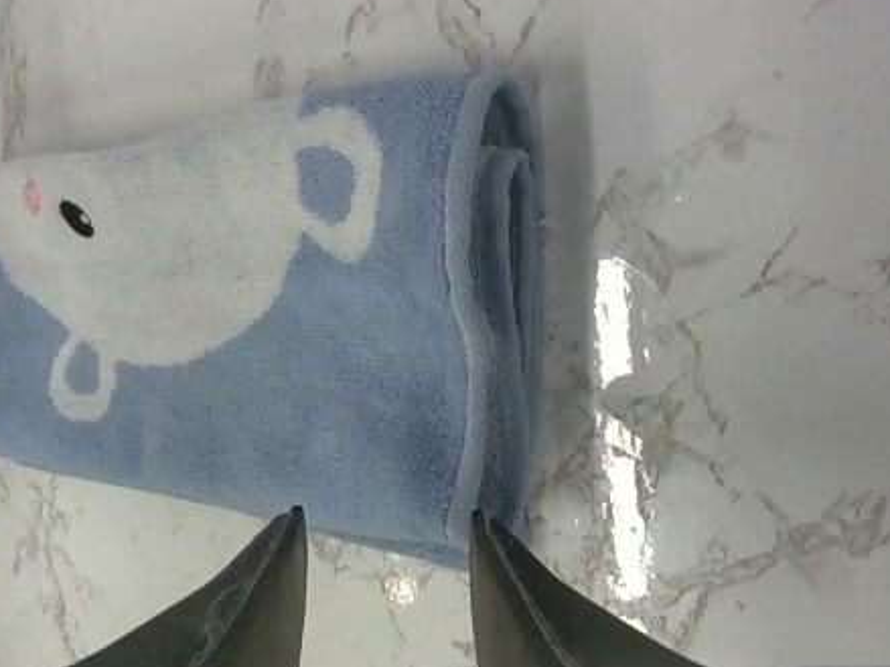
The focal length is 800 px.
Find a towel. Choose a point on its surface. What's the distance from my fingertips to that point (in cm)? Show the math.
Where the fingertips would meet: at (385, 534), depth ≈ 14.9 cm
Towel: at (262, 311), depth ≈ 22.1 cm
Ahead = object depth - fingertip depth = 22.1 - 14.9 = 7.2 cm
Right of the fingertips ≈ -3.5 cm
Down from the fingertips ≈ -5.2 cm
Total distance = sqrt(ahead^2 + right^2 + down^2) = sqrt(7.2^2 + (-3.5)^2 + (-5.2)^2) = 9.5 cm
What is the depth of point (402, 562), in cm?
23.8
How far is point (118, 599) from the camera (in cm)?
34.0
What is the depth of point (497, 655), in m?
0.110
